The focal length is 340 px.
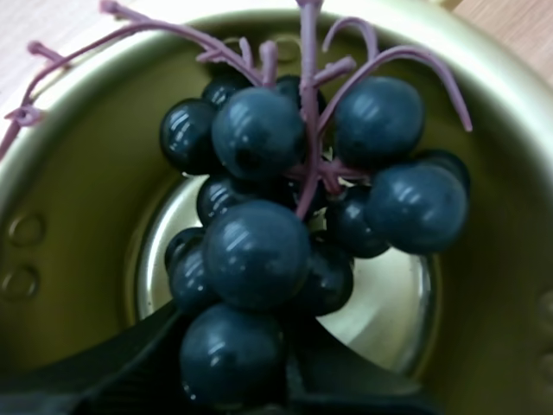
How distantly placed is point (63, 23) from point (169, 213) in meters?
0.107

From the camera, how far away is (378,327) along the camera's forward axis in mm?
131

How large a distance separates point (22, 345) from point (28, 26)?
0.481 feet

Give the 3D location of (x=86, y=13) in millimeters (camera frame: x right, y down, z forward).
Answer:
(-91, -94, 157)

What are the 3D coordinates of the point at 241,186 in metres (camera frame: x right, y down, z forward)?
(-0.010, -0.007, 0.092)

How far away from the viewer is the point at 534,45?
139 mm

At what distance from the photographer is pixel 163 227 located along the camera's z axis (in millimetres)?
142

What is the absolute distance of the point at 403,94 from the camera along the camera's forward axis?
77 millimetres

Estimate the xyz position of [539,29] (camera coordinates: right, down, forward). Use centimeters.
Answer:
(10.9, -7.6, 13.9)

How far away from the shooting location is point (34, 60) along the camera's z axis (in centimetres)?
15.7

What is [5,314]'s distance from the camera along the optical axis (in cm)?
10.4

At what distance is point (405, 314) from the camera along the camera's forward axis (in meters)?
0.129

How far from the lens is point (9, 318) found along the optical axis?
104mm

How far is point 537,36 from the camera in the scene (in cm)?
13.9
